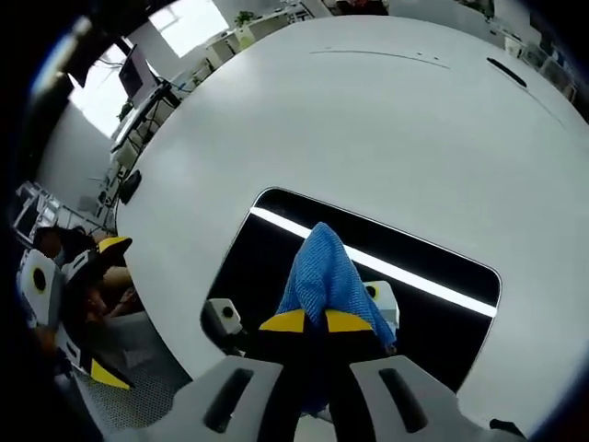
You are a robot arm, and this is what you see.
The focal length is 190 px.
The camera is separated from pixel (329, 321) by 0.085 meters.
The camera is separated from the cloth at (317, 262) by 0.111 meters.
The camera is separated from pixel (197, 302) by 0.169 meters.
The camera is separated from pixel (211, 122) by 0.304 meters.
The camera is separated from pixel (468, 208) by 0.120 meters.
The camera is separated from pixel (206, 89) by 0.441 meters.
